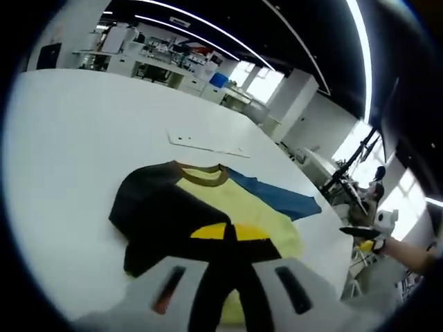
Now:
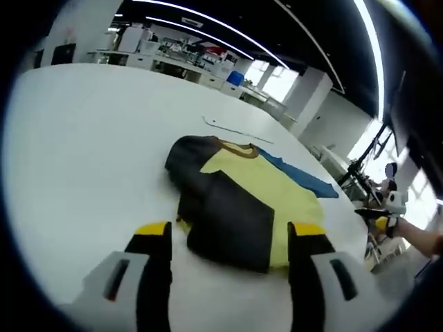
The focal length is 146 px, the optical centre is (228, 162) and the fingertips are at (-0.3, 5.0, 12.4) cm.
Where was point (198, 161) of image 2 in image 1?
[150, 201]
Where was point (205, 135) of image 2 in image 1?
[165, 162]
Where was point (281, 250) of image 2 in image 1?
[238, 307]
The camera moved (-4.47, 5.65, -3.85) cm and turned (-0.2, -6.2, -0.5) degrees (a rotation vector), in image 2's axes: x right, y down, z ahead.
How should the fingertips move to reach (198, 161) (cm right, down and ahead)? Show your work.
Match in image 1: (150, 201)
Lens distortion: too large to triangulate
Depth: about 24.0 cm
Right of the camera = (x - centre x) * depth / focal length = (198 - 228) * 24.0 / 146 = -4.9 cm
Down from the camera = (y - centre y) * depth / focal length = (161 - 162) * 24.0 / 146 = -0.2 cm
From the fingertips = (right, down, depth) - fingertips = (-4.9, -0.2, 24.0) - (-0.3, 5.0, 12.4) = (-4.6, -5.2, 11.6) cm
Would the fingertips close on that exact spot? no
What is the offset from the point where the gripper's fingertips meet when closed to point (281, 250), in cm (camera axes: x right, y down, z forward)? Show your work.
Match in image 1: (238, 307)
Lens distortion: too large to triangulate
Depth: about 13.5 cm
Right of the camera: about 6.0 cm
Down from the camera: about 9.9 cm
From the fingertips = (right, down, depth) - fingertips = (6.0, 9.9, 13.5) - (-0.3, 5.0, 12.4) = (6.3, 4.9, 1.1) cm
Would the fingertips close on that exact spot? no
